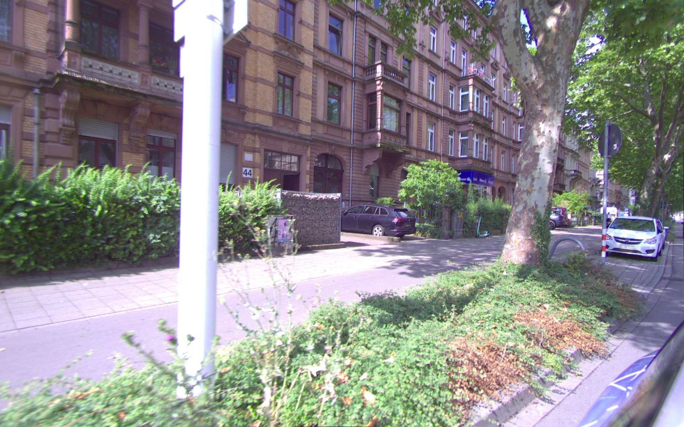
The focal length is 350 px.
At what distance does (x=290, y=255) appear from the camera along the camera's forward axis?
946 cm

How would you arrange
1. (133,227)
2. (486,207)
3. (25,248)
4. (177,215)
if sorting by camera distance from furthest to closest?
(486,207) > (177,215) > (133,227) > (25,248)

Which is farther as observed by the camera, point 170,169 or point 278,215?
point 170,169

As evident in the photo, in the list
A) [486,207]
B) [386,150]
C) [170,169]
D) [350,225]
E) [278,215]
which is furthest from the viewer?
[386,150]

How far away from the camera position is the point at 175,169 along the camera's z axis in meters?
13.3

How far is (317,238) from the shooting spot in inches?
432

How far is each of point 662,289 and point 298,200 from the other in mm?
8690

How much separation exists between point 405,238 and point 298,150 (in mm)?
6582

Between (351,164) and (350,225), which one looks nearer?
(350,225)

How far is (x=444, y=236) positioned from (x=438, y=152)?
1282 centimetres

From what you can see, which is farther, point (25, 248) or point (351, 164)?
point (351, 164)

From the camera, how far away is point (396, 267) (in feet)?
26.9

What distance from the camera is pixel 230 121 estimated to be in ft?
7.61

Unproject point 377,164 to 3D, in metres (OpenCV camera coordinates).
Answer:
(2.51, -2.70, 22.23)

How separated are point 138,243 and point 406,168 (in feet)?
52.0

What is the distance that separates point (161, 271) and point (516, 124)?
43.2 meters

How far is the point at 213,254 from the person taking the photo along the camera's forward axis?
8.31m

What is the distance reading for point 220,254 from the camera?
8.44 m

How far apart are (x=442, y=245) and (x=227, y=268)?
855 cm

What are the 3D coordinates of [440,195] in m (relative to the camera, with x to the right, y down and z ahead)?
(5.30, -0.70, 18.16)

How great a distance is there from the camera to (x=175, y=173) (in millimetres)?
13286

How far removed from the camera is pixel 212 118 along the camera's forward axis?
223cm

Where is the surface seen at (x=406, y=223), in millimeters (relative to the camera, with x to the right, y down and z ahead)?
(2885, 564, 14787)
